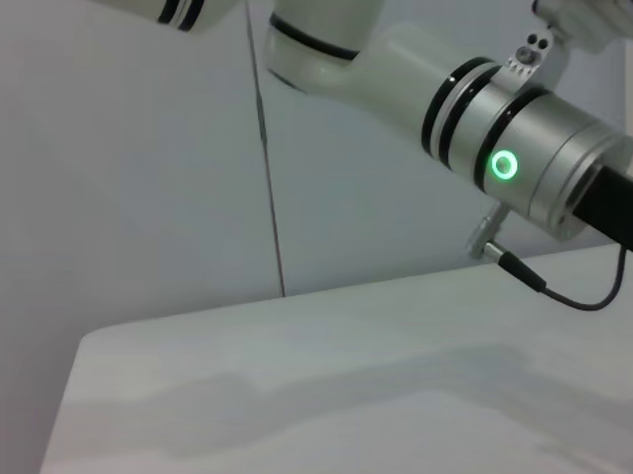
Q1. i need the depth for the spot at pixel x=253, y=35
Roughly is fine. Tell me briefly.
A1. That's 67 centimeters.

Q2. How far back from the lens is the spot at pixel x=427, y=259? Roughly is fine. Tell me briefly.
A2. Its depth is about 76 centimeters.

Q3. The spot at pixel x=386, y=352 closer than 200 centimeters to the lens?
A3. Yes.

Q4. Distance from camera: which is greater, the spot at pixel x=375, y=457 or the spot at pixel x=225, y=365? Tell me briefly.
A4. The spot at pixel x=225, y=365 is further.

